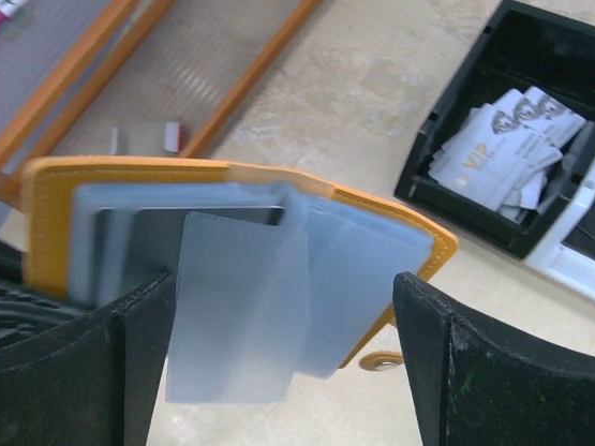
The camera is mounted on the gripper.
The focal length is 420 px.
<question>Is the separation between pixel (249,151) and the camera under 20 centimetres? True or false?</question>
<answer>false</answer>
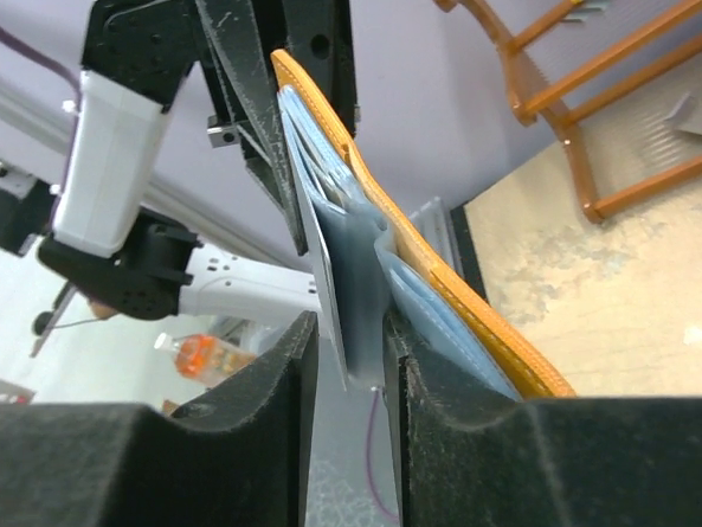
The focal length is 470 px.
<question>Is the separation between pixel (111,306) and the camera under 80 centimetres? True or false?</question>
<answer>true</answer>
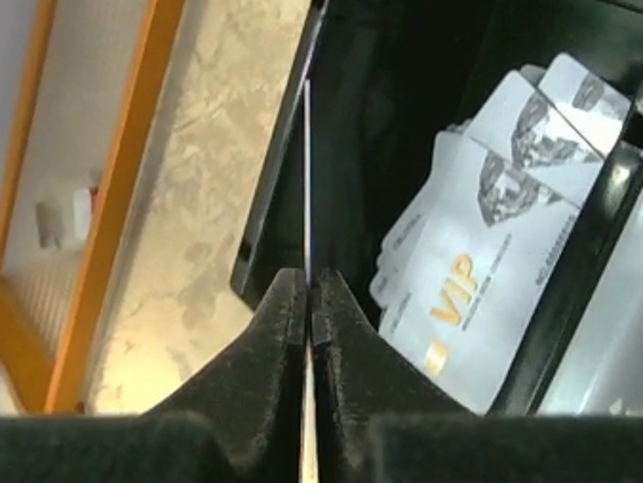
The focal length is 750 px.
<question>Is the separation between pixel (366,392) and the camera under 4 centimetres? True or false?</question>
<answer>false</answer>
